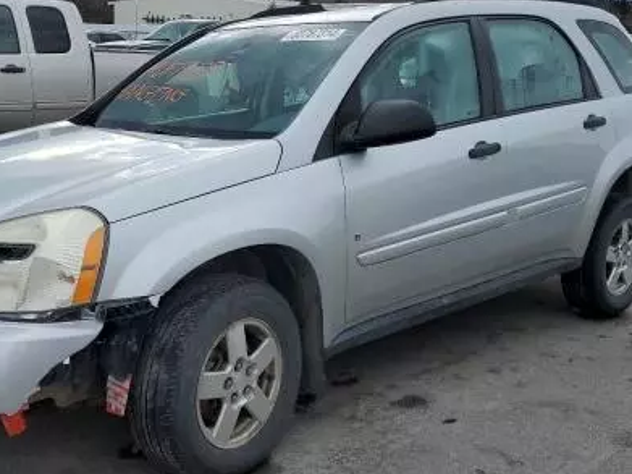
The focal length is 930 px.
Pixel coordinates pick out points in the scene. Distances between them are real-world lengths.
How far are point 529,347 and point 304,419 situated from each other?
1.63 m

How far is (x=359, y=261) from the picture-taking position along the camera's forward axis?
379 cm

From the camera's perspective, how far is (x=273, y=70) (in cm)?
408

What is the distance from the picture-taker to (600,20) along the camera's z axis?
5.59 m

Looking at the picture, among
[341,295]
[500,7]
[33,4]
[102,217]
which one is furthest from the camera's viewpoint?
[33,4]

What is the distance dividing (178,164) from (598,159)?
8.98 ft

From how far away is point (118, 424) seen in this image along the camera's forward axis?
384 centimetres

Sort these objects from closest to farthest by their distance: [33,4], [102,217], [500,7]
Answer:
[102,217], [500,7], [33,4]

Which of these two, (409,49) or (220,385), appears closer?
(220,385)

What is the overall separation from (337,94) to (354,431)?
55.2 inches

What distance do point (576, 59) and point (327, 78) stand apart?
1.97 m

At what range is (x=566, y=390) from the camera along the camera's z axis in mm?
4464

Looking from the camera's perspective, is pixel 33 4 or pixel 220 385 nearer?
pixel 220 385

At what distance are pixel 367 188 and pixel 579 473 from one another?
1.37 m

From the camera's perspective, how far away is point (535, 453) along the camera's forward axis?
377 cm

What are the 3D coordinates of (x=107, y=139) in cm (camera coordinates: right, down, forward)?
(-89, -41, 389)

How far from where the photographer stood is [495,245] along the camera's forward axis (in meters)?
4.52

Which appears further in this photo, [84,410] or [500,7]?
[500,7]

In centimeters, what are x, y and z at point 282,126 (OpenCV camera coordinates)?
(-14, -44, 370)

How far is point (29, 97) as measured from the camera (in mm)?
9948

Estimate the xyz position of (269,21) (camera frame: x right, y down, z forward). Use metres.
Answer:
(-0.24, -1.07, 4.62)

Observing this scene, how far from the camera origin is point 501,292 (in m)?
4.71

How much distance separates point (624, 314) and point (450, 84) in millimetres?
2200
